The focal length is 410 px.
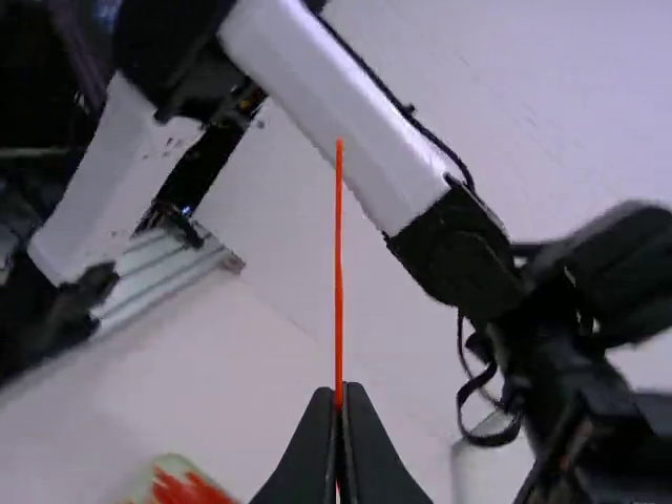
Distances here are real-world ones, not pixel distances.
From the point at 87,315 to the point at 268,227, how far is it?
0.405 m

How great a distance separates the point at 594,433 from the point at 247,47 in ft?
0.904

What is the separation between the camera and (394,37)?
0.715 m

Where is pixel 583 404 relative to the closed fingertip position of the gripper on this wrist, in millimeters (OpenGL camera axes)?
(99, -25, -70)

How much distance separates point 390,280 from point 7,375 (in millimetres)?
617

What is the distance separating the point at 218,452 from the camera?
555mm

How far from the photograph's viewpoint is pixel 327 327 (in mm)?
899

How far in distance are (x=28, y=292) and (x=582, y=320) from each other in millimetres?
439

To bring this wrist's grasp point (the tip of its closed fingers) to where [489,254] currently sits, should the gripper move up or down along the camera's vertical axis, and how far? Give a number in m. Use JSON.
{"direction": "up", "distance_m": 0.036}

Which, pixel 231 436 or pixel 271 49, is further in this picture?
pixel 231 436

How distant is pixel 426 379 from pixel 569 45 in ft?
2.219

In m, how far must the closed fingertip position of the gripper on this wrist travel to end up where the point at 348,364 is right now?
0.847

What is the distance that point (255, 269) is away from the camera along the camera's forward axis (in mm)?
895

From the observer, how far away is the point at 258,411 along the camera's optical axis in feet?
2.148

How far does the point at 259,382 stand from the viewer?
70.5 cm

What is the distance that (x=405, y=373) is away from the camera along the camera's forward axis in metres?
0.895

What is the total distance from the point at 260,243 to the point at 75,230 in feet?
1.754

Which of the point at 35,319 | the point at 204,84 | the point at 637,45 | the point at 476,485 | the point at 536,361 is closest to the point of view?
the point at 536,361

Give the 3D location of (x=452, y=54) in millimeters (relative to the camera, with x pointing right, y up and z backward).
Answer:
(197, 349, -704)

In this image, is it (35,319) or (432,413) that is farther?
(432,413)

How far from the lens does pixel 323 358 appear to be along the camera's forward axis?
87.8 cm

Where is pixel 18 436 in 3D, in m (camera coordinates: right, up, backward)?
(-0.333, -0.187, -0.425)

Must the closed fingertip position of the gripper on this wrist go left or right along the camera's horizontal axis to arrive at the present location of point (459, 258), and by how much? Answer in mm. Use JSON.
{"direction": "right", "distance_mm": 68}

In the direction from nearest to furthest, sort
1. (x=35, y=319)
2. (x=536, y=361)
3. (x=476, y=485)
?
1. (x=536, y=361)
2. (x=35, y=319)
3. (x=476, y=485)

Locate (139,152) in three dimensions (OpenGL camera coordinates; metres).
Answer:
(-0.149, 0.078, -0.307)

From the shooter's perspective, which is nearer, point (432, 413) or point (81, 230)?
point (81, 230)

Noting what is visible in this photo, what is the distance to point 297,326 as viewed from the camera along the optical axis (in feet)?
2.989
